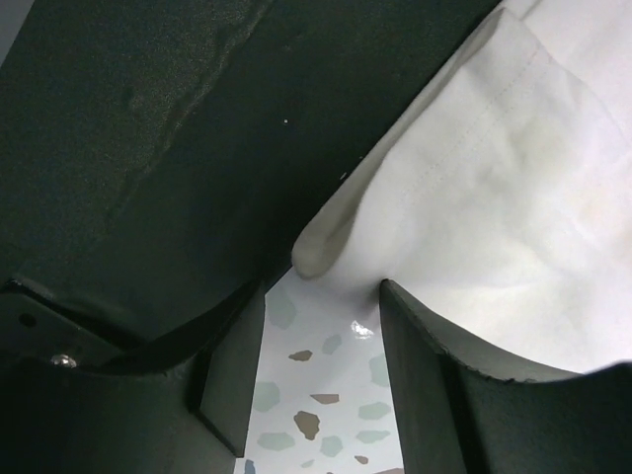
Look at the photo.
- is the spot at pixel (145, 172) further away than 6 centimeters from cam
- Yes
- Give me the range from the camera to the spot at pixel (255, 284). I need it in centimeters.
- Around 13.8 centimeters
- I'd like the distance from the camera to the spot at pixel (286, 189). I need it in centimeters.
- Around 13.8 centimeters
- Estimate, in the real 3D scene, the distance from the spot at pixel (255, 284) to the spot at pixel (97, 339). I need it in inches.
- Around 2.9 inches
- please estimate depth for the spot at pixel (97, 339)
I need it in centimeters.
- Around 15.4 centimeters
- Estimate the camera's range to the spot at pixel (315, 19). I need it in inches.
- Around 4.5 inches
